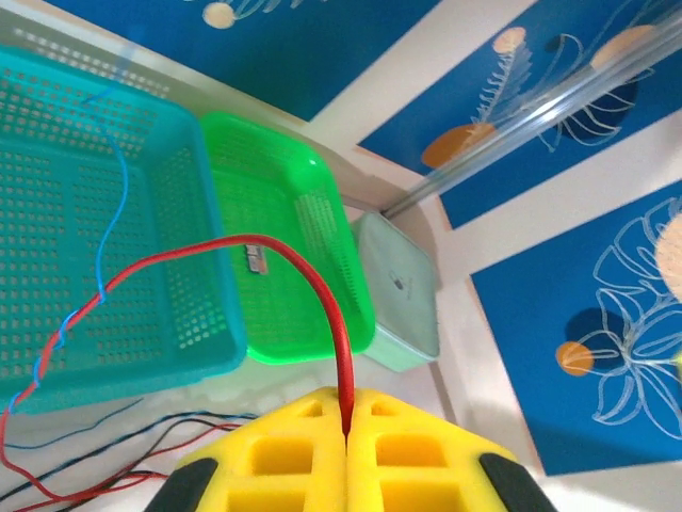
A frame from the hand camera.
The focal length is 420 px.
**Seen from the camera, which is farther off, point <285, 329> or point <538, 91>?**
point <538, 91>

**What's the distance between point <607, 37> and point <538, 91>?**
around 13.0 cm

**Which of point <515, 414> or point <65, 273> is the shorter distance from the camera?**
point <65, 273>

**depth from camera for point <607, 37>**
around 70.8 cm

**Compare point <268, 401> with point <516, 112>: which one is closer to the camera?**
point <268, 401>

